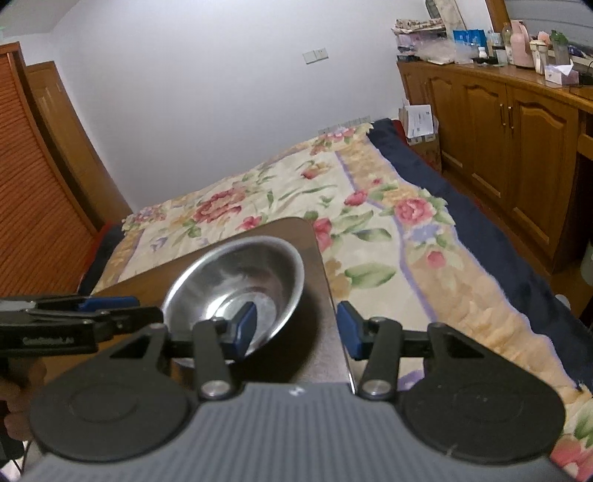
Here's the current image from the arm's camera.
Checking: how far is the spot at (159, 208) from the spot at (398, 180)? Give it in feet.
4.0 feet
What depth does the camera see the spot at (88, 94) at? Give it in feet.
5.0 feet
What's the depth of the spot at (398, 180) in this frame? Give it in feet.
2.7 feet
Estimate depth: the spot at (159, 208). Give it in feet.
4.5 feet
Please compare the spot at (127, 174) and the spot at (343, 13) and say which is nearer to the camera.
The spot at (343, 13)
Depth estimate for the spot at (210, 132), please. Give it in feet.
6.3 feet
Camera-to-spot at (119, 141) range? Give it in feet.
6.0 feet
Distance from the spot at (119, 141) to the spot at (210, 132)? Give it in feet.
2.7 feet
